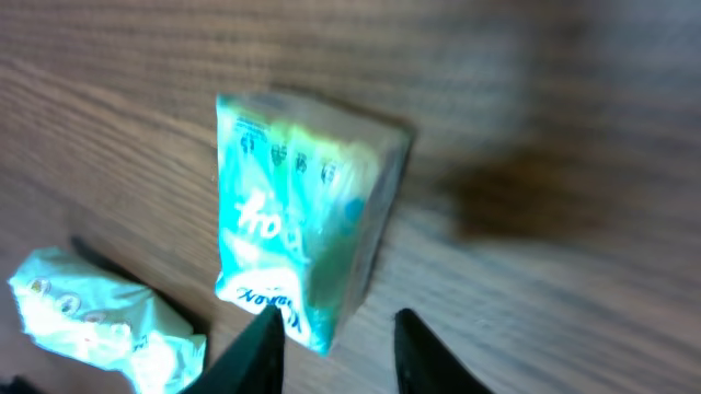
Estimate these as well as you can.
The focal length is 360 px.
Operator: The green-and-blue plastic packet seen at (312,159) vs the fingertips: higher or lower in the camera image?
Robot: higher
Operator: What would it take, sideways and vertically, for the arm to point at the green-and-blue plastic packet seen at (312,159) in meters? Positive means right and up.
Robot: -0.008, 0.044
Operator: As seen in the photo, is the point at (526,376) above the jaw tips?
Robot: no
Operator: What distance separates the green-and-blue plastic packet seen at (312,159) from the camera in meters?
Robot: 0.084
